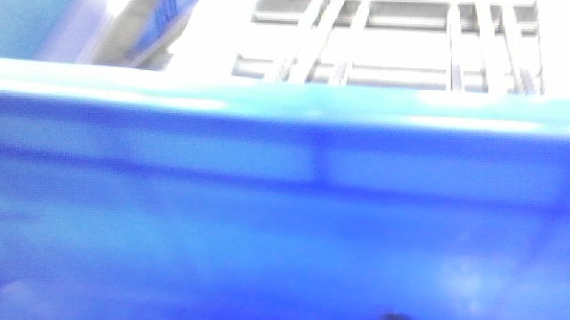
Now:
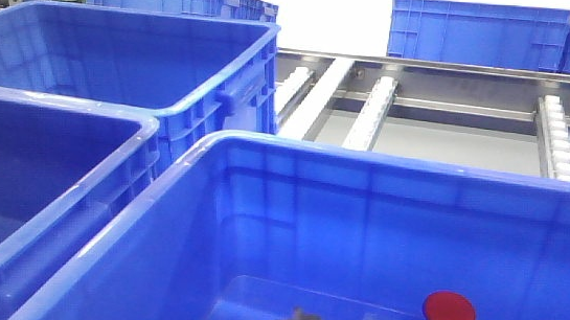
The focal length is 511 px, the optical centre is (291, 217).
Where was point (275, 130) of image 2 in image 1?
out of view
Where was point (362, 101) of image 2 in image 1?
out of view
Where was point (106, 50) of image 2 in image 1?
out of view
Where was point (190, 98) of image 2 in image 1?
out of view
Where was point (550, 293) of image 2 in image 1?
[541, 306]
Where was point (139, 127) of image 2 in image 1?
out of view
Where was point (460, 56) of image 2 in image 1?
out of view
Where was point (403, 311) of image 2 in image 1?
[284, 318]
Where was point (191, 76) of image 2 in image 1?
out of view
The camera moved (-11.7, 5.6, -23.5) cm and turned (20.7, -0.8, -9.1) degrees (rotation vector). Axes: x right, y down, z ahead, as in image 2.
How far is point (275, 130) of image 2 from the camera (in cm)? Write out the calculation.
In image 1: out of view, so can't triangulate
Estimated depth ≈ 74.3 cm
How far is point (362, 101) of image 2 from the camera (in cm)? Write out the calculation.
In image 1: out of view, so can't triangulate
Estimated depth ≈ 89.8 cm
